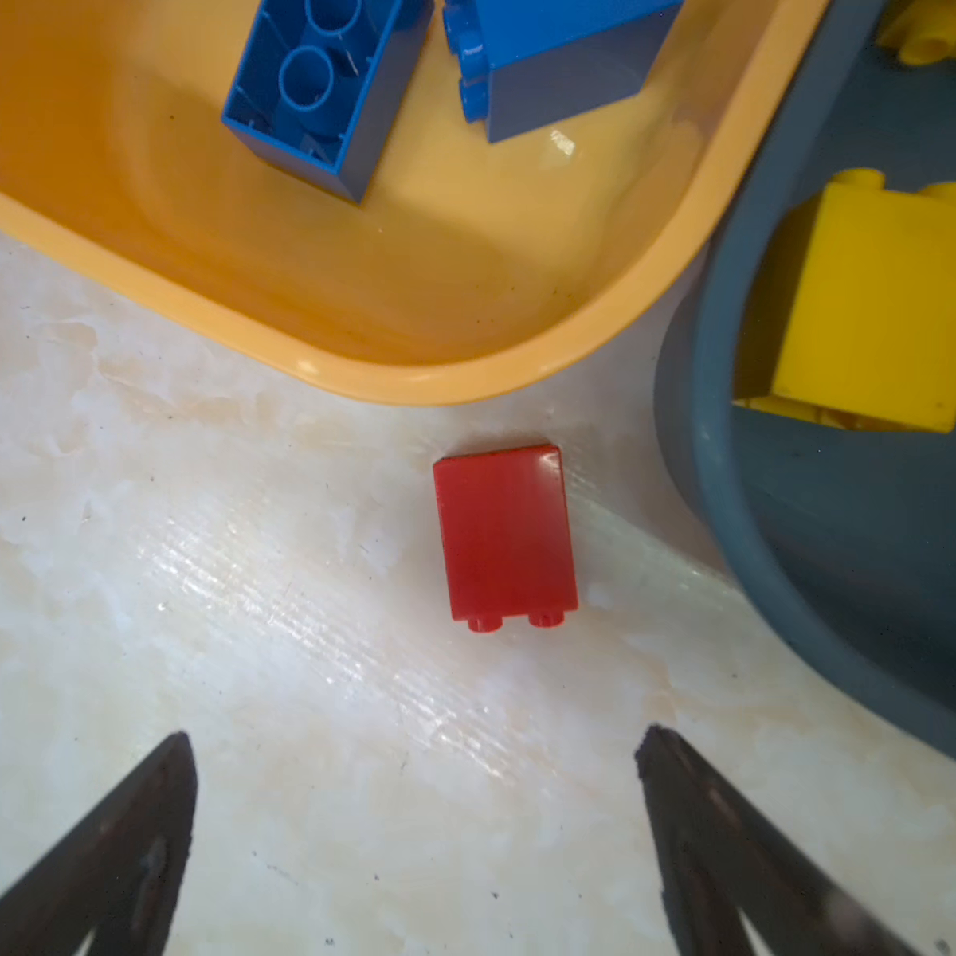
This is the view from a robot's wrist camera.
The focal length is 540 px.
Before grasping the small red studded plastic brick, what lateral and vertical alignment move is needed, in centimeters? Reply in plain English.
Shift it 2.3 cm right and 1.7 cm up.
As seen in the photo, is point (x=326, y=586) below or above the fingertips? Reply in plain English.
Point (x=326, y=586) appears above the fingertips in the photo.
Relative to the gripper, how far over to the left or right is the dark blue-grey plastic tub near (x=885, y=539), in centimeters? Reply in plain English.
Approximately 11.5 cm right.
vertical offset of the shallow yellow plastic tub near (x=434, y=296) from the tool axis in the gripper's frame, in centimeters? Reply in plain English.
Move the gripper 5.9 cm up.
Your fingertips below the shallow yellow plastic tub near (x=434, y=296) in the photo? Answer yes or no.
Yes.
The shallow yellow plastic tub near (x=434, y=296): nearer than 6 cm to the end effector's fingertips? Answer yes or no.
No
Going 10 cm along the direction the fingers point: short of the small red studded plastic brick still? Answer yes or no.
No
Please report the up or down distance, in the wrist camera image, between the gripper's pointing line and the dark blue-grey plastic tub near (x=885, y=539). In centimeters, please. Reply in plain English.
1.2 cm up relative to the gripper axis.
